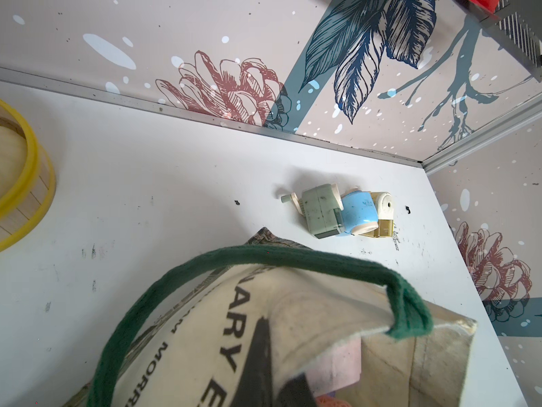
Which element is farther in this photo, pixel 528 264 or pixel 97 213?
pixel 528 264

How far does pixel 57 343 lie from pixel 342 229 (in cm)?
38.9

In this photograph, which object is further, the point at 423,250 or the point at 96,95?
the point at 423,250

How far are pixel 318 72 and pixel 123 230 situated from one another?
0.407 meters

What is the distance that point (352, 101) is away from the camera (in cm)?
50.8

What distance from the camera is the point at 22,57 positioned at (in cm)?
31.0

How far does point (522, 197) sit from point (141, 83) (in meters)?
0.948

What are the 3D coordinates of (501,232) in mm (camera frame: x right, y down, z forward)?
(663, 79, 659)

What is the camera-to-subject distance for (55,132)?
0.299 meters

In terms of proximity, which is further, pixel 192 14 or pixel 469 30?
pixel 469 30

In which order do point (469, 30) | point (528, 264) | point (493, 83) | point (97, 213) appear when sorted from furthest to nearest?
point (528, 264) → point (493, 83) → point (469, 30) → point (97, 213)

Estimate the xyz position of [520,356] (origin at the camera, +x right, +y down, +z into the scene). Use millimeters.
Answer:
(673, 387, 623)

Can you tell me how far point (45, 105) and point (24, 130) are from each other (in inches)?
4.27

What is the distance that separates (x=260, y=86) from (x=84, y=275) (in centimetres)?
38.2

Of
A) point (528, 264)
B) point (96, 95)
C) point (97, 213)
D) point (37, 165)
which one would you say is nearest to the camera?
point (37, 165)

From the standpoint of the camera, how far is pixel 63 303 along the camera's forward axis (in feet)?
0.799

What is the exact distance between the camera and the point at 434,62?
1.495 ft

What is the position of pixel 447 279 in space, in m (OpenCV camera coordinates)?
(0.456, 0.183, 0.593)

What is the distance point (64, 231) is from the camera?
0.874 ft

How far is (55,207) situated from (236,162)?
255mm

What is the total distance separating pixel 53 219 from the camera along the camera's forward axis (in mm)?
265

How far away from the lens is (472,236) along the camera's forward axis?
719 mm

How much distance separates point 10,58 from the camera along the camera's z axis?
307 millimetres
